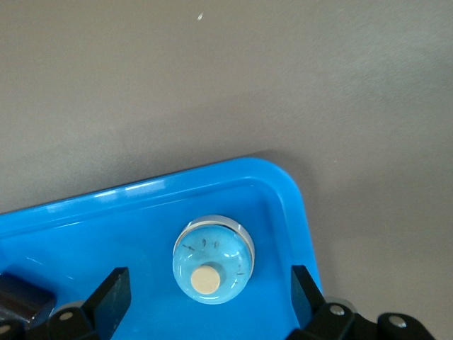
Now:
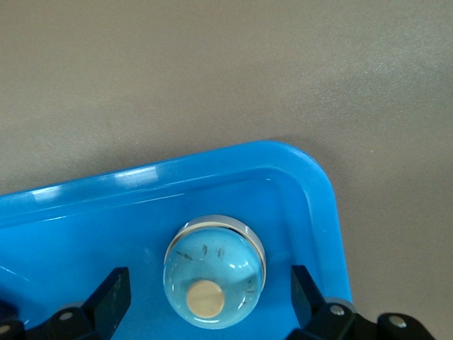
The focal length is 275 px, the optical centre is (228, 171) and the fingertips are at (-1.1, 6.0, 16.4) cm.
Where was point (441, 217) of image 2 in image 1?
[392, 211]
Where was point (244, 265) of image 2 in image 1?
[235, 254]
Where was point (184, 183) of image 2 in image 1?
[185, 191]
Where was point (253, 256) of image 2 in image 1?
[242, 247]
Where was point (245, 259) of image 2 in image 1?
[236, 249]
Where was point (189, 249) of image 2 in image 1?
[192, 243]
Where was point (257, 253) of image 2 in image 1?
[246, 244]
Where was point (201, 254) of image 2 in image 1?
[201, 246]
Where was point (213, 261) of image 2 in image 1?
[210, 252]
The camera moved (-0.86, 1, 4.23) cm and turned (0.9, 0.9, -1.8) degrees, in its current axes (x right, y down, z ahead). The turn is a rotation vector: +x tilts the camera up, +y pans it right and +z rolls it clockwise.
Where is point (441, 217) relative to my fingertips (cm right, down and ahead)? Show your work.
In image 1: (392, 211)
Lens distortion: small
Corrected for the turn = (392, 211) rotated by (-0.9, -0.9, 1.8) degrees = (385, 220)
Parallax in x = 385 − 441 = -56 px
Pixels from centre = 385 − 228 = 157 px
Depth = (focal length × move right − pixels from centre × move ahead) / parallax = (275 × (-0.86) − 157 × 4.23) / (-56) = (-236.5 − 664.11) / (-56) = -900.61 / (-56) = 16.1 cm
Right of the camera ≈ 12.7 cm
Down from the camera ≈ 2.7 cm
From the fingertips = (right, down, depth) − fingertips = (12.7, 2.7, 16.1) − (-1.1, 6.0, 16.4) = (13.8, -3.3, -0.3) cm
Would the fingertips close on that exact spot? no
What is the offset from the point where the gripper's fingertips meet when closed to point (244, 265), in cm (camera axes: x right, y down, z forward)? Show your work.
In image 1: (235, 254)
Lens distortion: small
Corrected for the turn = (235, 254) rotated by (-0.9, -0.9, 1.8) degrees = (228, 259)
Parallax in x = 228 − 244 = -16 px
Pixels from centre = 228 − 228 = 0 px
Depth = (focal length × move right − pixels from centre × move ahead) / parallax = (275 × (-0.86) − 0 × 4.23) / (-16) = (-236.5 − 0) / (-16) = -236.5 / (-16) = 14.8 cm
Right of the camera = (x − centre x) × depth / focal length = (244 − 228) × 14.8 / 275 = 0.9 cm
Down from the camera = (y − centre y) × depth / focal length = (265 − 171) × 14.8 / 275 = 5.1 cm
From the fingertips = (right, down, depth) − fingertips = (0.9, 5.1, 14.8) − (-1.1, 6.0, 16.4) = (2.0, -0.9, -1.6) cm
Would the fingertips close on that exact spot? maybe
